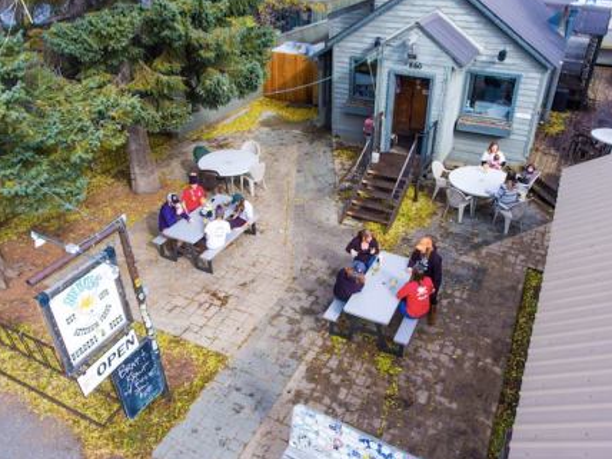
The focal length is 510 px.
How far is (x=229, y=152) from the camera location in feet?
46.6

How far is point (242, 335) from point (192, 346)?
0.91 meters

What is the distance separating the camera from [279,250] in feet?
38.1

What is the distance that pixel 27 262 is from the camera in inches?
444

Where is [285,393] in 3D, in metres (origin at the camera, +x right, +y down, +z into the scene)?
(-0.33, 2.65, 8.13)

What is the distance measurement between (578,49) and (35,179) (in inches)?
769

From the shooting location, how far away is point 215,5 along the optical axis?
11.1m

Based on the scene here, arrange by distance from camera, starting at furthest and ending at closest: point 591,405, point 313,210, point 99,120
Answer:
point 313,210, point 99,120, point 591,405

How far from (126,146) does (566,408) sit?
43.4ft

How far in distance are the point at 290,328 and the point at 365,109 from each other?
27.8ft

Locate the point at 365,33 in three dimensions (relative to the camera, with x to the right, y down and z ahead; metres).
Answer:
(1.70, -5.60, 14.41)

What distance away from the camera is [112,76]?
36.9ft

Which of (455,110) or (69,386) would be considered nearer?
(69,386)

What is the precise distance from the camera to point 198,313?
32.3 feet

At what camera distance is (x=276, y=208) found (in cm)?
1331

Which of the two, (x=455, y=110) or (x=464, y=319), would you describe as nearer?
(x=464, y=319)

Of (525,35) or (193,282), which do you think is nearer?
(193,282)

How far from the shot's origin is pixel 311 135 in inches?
688

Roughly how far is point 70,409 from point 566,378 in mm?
7035

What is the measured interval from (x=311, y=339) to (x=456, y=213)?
19.1ft

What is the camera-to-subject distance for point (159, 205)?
44.3 ft

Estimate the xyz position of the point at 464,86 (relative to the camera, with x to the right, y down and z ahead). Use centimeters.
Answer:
(449, -406, 1427)

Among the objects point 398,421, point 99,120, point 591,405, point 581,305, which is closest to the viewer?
point 591,405
